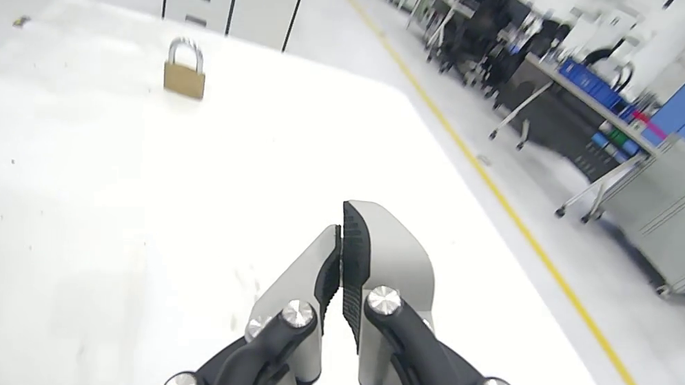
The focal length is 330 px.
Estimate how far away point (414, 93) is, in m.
3.530
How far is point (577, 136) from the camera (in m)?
2.984
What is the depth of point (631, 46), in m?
3.535
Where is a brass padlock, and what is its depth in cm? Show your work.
Location: (181, 79)
Edge pixels: (164, 67), (202, 69)
Size in the image = √((202 - 164)² + (69 - 67)²) = 38 px
Real size ≈ 4.4 cm
Depth = focal length · real size / size in the image = 330 · 4.4 / 38 = 38.2 cm
